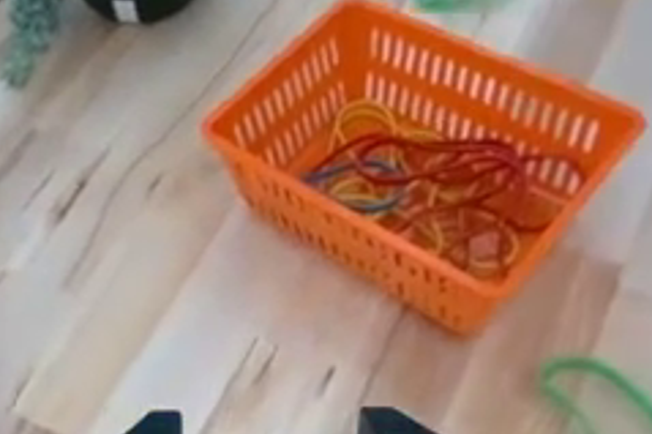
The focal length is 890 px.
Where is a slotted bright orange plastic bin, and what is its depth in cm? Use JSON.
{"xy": [459, 91], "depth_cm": 41.1}
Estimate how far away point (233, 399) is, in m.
0.377
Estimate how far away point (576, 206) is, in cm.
33.8
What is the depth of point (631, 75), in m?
0.447
